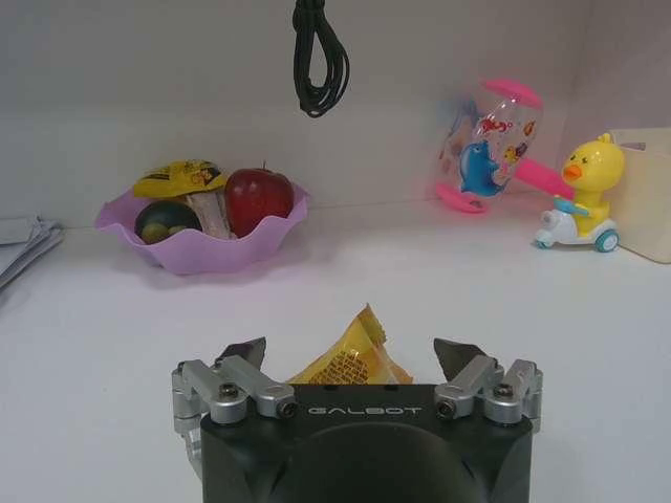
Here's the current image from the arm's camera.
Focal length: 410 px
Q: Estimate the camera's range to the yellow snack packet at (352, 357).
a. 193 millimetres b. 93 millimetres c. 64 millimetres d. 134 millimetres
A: a
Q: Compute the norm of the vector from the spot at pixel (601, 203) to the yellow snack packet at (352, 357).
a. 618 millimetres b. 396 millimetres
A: b
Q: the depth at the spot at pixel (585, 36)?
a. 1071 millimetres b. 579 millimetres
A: b
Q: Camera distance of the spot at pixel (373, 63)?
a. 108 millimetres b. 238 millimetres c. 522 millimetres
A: c
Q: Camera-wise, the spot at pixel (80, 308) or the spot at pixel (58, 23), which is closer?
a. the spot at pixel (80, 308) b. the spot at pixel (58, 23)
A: a
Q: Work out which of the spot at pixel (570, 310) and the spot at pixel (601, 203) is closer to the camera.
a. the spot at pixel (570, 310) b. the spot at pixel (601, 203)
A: a
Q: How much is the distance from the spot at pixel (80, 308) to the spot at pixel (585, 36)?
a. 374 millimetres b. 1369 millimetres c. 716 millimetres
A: c
